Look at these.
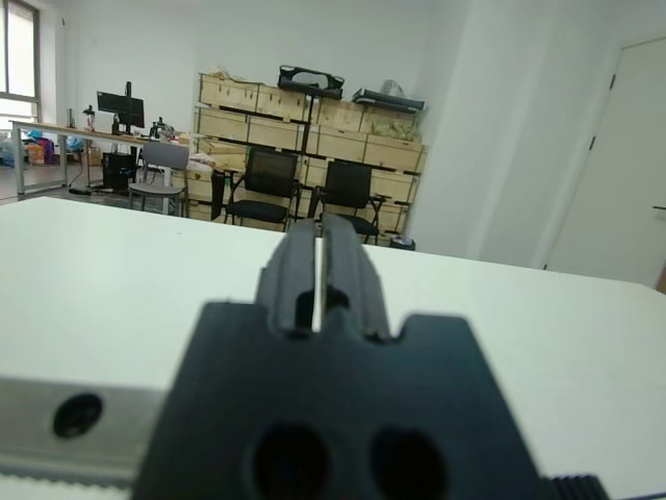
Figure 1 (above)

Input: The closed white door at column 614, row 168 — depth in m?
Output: 2.00 meters
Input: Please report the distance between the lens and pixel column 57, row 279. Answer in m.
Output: 0.33 meters
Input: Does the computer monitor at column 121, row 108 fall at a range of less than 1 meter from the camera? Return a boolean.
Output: false
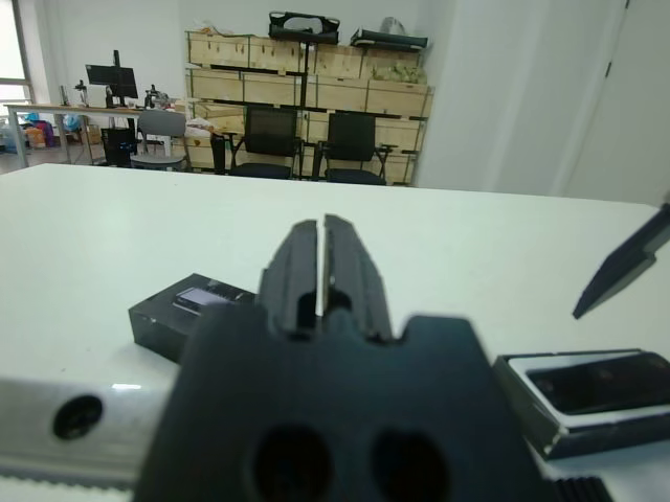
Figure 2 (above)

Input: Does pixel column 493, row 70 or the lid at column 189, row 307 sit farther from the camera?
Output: pixel column 493, row 70
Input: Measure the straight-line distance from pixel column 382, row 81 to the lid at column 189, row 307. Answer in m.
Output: 3.03 meters
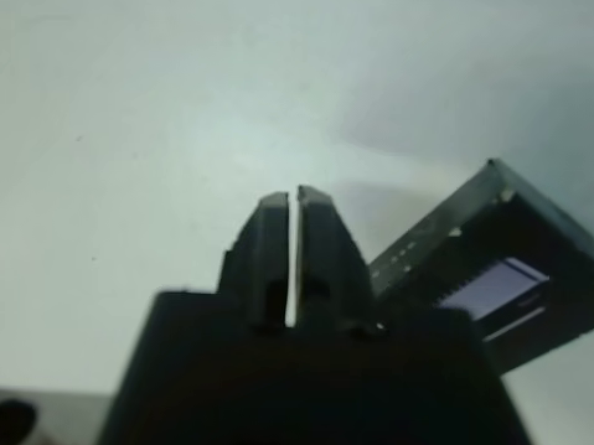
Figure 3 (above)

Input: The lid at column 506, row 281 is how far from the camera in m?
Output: 0.12 meters
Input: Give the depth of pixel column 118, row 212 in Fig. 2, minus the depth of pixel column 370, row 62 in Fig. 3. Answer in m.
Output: 0.29 meters
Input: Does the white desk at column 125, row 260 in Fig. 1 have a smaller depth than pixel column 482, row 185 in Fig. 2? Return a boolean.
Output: true
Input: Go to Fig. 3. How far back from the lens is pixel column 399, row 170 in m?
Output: 0.14 meters
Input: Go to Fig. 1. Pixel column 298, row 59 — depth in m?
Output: 3.08 meters
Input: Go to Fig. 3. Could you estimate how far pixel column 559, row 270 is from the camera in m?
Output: 0.11 meters
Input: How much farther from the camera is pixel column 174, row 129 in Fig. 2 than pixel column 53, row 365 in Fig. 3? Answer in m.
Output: 2.26 meters
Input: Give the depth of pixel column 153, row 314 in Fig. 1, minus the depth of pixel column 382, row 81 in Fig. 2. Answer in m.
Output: -2.41 meters
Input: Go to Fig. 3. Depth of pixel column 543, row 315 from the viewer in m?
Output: 0.12 meters
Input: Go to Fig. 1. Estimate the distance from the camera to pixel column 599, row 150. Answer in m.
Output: 2.14 meters
